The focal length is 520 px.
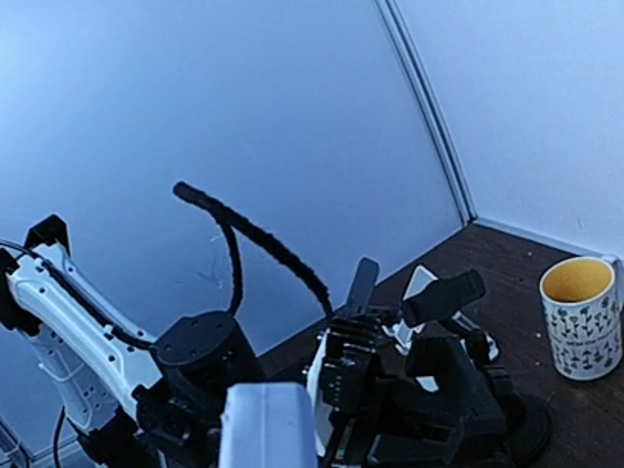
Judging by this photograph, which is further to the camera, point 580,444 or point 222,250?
point 222,250

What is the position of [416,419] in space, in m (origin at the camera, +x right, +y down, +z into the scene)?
(0.064, 0.110, 0.293)

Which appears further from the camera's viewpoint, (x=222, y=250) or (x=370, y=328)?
(x=222, y=250)

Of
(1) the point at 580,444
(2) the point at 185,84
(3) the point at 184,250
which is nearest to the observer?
(1) the point at 580,444

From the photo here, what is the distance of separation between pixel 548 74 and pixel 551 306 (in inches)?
13.98

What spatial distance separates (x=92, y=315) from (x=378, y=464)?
273mm

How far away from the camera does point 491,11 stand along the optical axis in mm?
708

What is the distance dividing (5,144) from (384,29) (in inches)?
27.83

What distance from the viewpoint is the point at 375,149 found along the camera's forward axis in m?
0.967

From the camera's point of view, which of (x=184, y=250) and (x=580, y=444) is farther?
(x=184, y=250)

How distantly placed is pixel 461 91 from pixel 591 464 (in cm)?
65.7

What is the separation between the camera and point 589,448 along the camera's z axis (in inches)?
17.83

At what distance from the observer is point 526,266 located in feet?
2.601

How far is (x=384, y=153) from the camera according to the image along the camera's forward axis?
0.977m

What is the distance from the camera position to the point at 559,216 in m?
0.808

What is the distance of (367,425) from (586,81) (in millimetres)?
567

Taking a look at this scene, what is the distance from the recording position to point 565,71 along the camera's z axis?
0.643m

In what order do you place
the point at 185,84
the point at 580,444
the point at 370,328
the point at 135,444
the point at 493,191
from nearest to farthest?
1. the point at 370,328
2. the point at 580,444
3. the point at 135,444
4. the point at 185,84
5. the point at 493,191

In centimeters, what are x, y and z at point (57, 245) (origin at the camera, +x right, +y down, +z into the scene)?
(-23.8, 1.1, 44.6)

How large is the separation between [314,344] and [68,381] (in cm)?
42.3

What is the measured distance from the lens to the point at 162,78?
31.53 inches

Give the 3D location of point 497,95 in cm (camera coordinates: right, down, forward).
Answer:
(30.9, -22.6, 80.1)

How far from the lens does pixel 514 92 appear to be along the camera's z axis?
0.761 meters
